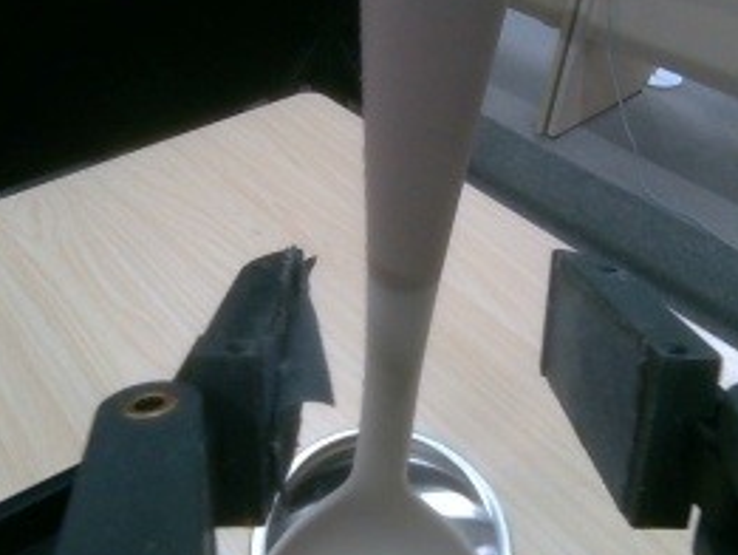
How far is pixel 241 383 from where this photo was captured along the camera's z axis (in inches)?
2.90

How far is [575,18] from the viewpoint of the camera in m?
1.706

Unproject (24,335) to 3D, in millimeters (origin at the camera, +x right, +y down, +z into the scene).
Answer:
(-254, 42, 452)

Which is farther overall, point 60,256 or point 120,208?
point 120,208

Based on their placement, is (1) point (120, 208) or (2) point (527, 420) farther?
(1) point (120, 208)

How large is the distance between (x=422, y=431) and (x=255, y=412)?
0.350m

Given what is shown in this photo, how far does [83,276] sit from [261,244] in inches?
5.72

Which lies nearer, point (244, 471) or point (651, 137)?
point (244, 471)

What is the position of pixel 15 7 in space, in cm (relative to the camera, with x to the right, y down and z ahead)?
(-37.5, -28.7, 63.8)

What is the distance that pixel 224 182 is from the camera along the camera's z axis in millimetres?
596

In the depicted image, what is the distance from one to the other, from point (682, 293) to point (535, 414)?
4.308ft

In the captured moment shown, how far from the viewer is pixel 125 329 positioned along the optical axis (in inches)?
18.07

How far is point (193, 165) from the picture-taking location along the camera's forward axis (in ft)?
2.015

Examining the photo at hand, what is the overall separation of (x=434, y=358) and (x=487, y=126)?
1.747 meters

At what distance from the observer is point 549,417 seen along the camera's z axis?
16.66 inches

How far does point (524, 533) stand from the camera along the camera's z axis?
365 mm

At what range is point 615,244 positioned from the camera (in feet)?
5.476
